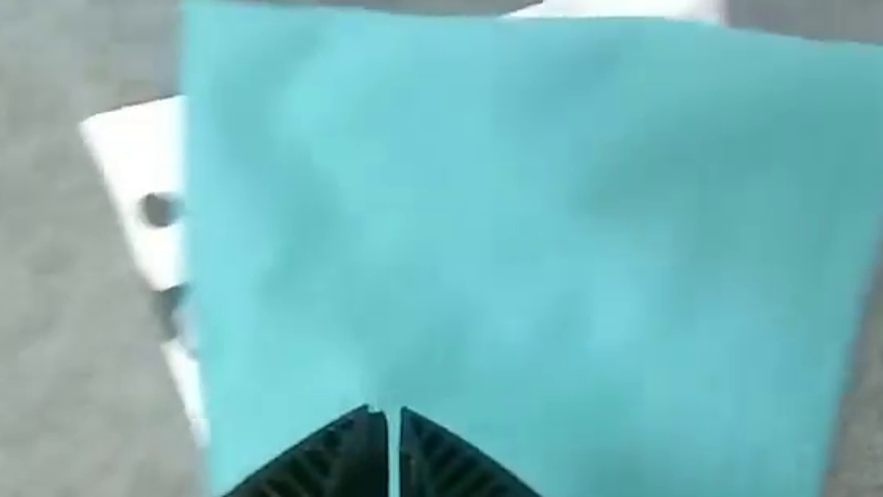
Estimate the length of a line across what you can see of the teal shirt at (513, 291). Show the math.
Real size ≈ 16.6 cm
Opposite edges: (189, 252), (855, 333)
Size in the image = √((855 - 189)² + (333 - 252)²) = 671 px
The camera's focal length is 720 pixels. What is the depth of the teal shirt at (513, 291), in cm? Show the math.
Distance = focal length · real size / size in the image = 720 · 16.6 / 671 = 17.8 cm
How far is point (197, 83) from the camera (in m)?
0.182
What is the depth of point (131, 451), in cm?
23.1
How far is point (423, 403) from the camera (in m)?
0.187
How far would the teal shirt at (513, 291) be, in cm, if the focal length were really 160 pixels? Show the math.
Distance = focal length · real size / size in the image = 160 · 16.6 / 671 = 4.0 cm
